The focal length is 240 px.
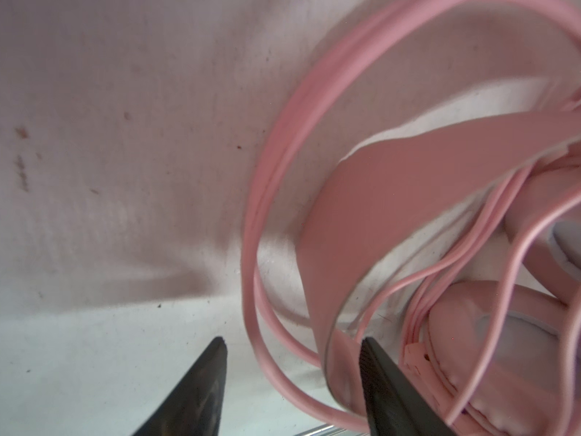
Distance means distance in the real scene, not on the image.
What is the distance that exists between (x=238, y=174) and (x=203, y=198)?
15 millimetres

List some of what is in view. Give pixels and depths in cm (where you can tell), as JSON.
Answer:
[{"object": "pink headband", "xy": [377, 181]}, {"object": "pink cable", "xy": [254, 226]}, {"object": "ear cups", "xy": [456, 328], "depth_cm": 14.4}]

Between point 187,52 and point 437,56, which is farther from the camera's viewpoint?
point 437,56

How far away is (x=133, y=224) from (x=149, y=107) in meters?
0.04

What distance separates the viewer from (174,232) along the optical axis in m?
0.09

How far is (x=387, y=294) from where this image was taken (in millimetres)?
150

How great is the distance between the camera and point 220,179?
0.288 ft

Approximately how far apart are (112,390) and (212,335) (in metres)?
0.05

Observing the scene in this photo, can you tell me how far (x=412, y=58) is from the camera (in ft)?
0.28

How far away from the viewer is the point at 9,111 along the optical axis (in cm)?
6.3

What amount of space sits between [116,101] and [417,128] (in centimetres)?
10.7

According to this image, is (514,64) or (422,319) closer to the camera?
(514,64)

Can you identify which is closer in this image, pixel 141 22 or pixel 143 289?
pixel 141 22

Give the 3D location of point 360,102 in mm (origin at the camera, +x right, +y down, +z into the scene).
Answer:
(26, -40, 89)

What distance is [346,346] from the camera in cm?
9.9

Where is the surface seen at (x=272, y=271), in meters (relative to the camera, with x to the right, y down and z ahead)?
(-0.008, 0.023, 0.116)

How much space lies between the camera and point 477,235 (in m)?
0.15

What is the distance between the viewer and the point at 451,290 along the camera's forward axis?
166 mm
